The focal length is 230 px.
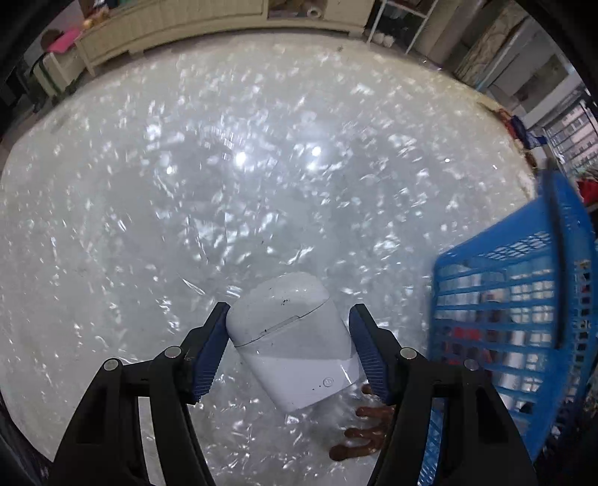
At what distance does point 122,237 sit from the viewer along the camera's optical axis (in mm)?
152

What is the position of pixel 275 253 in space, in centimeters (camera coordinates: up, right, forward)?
(-0.4, -1.4, 16.5)

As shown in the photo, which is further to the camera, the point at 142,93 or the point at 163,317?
the point at 142,93

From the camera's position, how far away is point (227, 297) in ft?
0.506

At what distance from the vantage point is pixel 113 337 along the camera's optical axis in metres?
0.134

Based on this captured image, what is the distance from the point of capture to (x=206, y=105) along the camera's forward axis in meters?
0.190

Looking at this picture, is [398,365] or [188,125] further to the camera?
[188,125]

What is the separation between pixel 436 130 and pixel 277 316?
0.289 meters

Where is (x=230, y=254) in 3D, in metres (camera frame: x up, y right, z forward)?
(-0.004, -0.046, 0.161)

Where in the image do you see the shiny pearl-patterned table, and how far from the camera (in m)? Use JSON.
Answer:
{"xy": [224, 186], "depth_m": 0.172}

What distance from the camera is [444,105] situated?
9.55 inches

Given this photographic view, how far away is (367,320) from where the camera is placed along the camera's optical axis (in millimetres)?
95

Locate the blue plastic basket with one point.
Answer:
[512,299]

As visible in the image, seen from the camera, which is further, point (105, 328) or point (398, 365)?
point (105, 328)

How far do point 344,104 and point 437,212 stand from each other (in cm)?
14.9

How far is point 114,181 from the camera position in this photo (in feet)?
0.530

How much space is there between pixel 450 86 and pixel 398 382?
0.474 meters

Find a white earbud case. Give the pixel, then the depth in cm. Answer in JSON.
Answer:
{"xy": [295, 336], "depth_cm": 9.6}

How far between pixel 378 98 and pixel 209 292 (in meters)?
0.274

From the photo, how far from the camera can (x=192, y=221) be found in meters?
0.163
